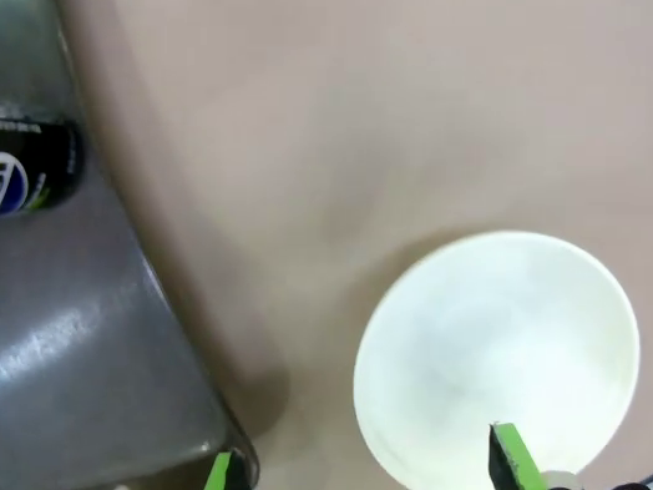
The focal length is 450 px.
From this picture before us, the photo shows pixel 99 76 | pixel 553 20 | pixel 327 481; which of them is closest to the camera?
pixel 553 20

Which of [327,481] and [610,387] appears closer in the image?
[610,387]

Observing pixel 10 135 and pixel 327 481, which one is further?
pixel 327 481

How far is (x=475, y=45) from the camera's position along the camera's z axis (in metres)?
0.177

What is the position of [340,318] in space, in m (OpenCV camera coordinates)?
(0.006, 0.033, 0.201)

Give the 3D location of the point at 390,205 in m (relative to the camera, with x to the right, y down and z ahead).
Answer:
(0.027, -0.017, 0.191)

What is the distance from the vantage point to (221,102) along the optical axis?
0.192 meters

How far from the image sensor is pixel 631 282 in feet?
0.604

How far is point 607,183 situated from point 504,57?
74 mm

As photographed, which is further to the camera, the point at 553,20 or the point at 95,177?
the point at 95,177

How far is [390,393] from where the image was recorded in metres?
0.160

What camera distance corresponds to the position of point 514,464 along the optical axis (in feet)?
0.322

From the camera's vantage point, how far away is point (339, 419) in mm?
209

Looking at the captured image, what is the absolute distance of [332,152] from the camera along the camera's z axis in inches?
7.51

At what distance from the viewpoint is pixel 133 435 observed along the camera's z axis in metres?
0.221

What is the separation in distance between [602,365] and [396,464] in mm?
90

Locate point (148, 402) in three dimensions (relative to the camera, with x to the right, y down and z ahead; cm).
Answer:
(-9.5, 8.2, 21.7)

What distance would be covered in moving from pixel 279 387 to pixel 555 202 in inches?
6.09

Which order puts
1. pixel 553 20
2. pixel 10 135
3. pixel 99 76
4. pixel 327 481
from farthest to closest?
1. pixel 327 481
2. pixel 99 76
3. pixel 553 20
4. pixel 10 135

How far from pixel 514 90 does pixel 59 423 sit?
0.304 m

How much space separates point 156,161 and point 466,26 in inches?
6.00

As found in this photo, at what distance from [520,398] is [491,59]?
0.146m

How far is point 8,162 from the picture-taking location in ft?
0.460
